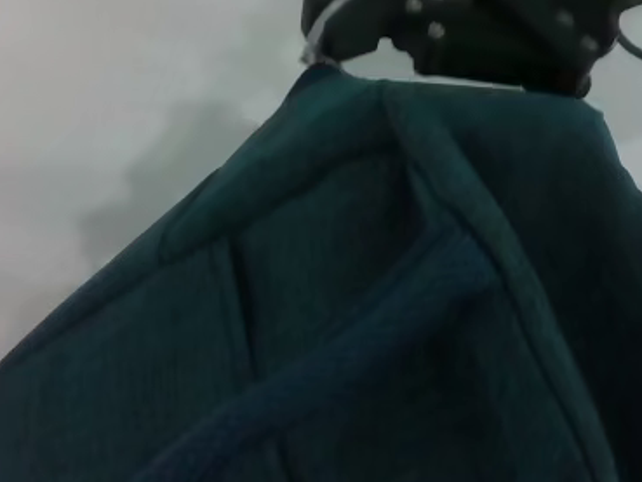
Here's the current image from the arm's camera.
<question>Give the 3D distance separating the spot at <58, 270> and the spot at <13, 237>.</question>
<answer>Around 20 millimetres, point to point.</answer>
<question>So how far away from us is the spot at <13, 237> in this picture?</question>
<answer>The camera is 374 millimetres from the spot at <13, 237>.</answer>
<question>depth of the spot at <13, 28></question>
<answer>421 millimetres from the camera.</answer>
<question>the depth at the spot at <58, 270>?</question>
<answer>Looks like 372 millimetres.</answer>
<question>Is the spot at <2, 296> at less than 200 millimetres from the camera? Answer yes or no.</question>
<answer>No</answer>
